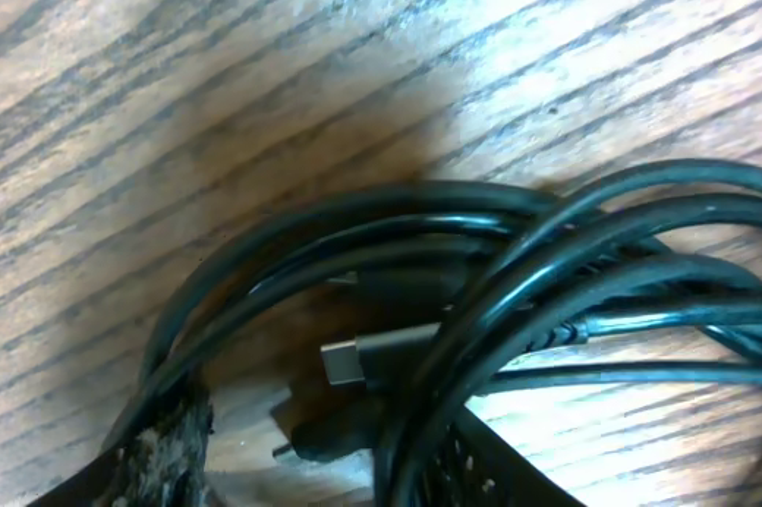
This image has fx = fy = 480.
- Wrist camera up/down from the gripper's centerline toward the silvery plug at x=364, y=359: up
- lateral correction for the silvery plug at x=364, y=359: right 0.3 inches
